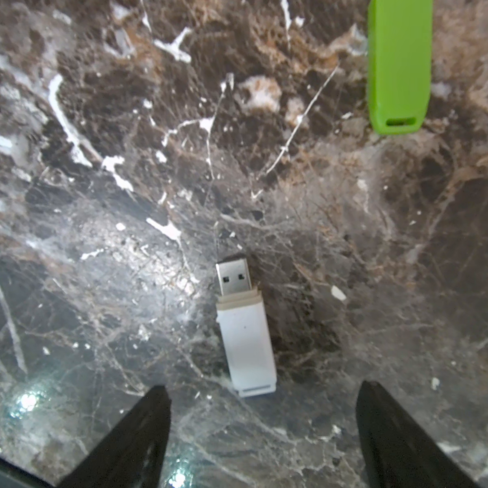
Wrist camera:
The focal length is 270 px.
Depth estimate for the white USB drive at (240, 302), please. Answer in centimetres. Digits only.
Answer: 10.5
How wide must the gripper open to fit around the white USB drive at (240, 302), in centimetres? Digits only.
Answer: 1.8
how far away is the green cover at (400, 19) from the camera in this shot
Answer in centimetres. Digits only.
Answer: 8.9
